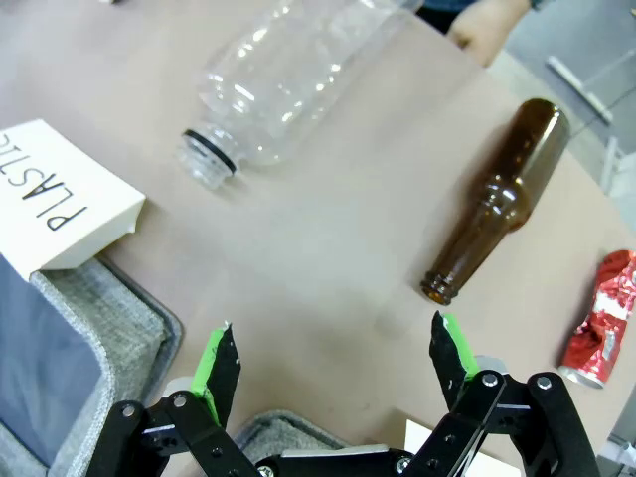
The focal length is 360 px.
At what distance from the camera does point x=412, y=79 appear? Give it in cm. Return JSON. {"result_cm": 27.8}
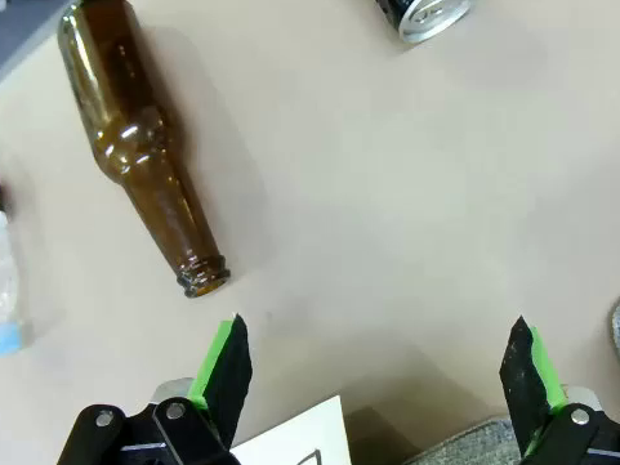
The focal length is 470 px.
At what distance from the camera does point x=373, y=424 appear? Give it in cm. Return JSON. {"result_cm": 23.6}
